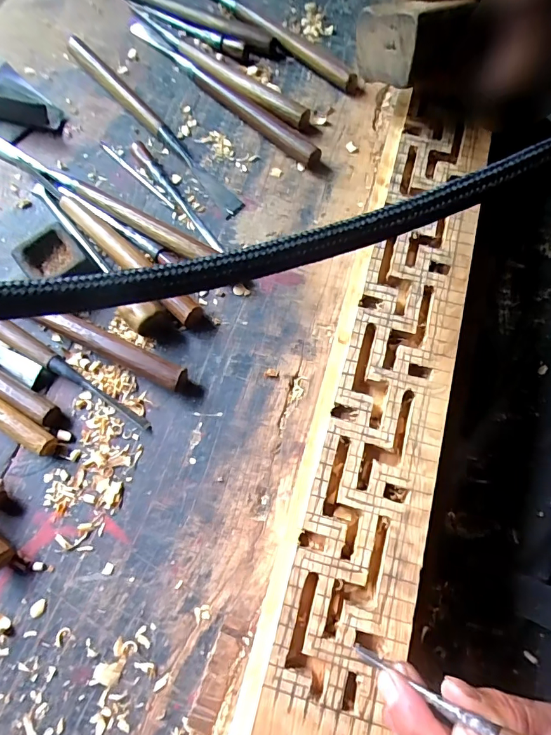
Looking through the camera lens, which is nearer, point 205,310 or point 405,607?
point 405,607

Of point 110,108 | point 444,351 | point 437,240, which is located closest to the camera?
point 444,351

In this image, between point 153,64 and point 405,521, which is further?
point 153,64

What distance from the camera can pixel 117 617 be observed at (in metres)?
0.269

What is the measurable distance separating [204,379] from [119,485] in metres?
0.093

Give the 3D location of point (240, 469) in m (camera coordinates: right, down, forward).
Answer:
(-0.024, 0.070, 0.295)

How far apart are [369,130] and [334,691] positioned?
0.419 meters

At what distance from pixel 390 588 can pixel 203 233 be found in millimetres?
290

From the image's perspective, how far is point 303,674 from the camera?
23.3 cm

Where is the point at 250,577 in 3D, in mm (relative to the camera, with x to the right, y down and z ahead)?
(-16, 133, 273)

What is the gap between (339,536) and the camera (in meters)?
0.253

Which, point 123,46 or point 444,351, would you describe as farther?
point 123,46

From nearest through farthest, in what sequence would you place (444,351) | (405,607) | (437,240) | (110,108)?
1. (405,607)
2. (444,351)
3. (437,240)
4. (110,108)

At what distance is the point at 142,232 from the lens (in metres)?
0.348

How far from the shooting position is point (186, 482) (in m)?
0.294

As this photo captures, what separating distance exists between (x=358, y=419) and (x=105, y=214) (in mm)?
267

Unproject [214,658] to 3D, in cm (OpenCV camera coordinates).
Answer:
(-3.6, 17.5, 25.9)

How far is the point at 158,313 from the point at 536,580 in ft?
1.181

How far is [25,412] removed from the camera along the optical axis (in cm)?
30.3

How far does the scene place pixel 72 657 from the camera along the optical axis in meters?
0.264

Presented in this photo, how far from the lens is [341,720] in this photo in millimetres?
224

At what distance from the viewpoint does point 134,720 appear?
25.1 centimetres

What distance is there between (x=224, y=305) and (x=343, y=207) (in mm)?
131
